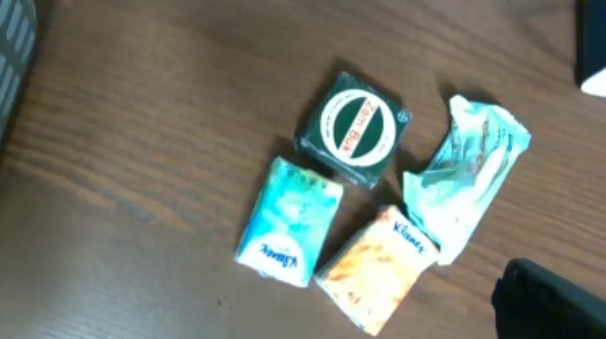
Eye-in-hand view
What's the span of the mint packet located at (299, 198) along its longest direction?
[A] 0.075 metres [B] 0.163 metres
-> [A] 0.075 metres
